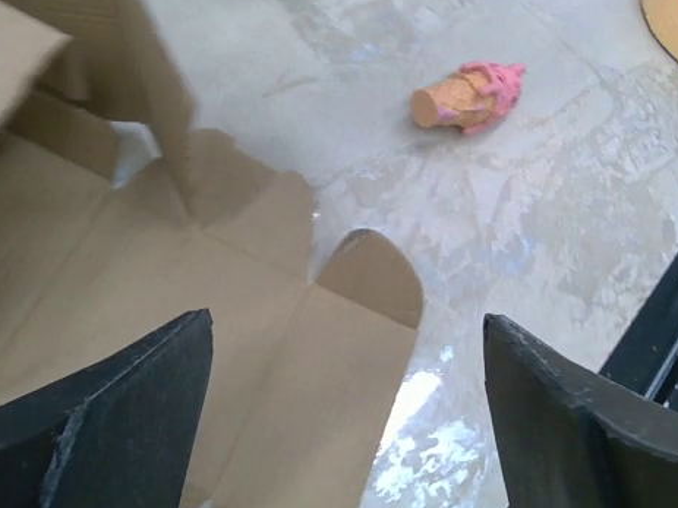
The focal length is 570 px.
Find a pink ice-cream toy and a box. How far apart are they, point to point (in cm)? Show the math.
Pink ice-cream toy: pixel (479, 94), depth ≈ 31.4 cm
Box: pixel (47, 267), depth ≈ 24.0 cm
Difference in the image plane ≈ 21.6 cm
Depth difference = 31.4 − 24.0 = 7.4 cm
Total distance = √(difference in the image plane² + depth difference²) = √(21.6² + 7.4²) = 22.8 cm
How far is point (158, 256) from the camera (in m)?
0.26
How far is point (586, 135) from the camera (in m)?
0.38
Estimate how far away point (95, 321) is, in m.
0.24
